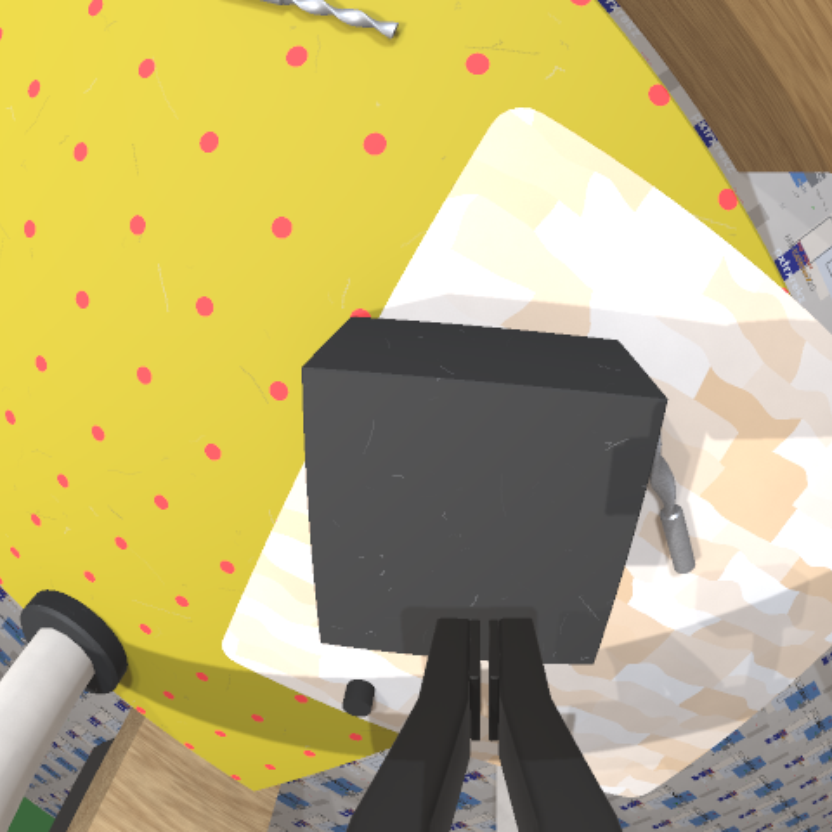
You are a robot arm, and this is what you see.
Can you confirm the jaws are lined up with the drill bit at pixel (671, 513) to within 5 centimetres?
no

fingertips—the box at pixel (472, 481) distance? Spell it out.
seven centimetres

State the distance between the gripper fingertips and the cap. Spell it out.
twenty-three centimetres

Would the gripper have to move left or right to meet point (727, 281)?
right

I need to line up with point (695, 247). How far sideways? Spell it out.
nine centimetres to the right

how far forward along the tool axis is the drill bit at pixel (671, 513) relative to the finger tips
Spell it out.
thirteen centimetres

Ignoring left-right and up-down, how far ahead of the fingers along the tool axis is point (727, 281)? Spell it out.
fourteen centimetres

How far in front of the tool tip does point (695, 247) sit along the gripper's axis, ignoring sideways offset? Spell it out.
fourteen centimetres

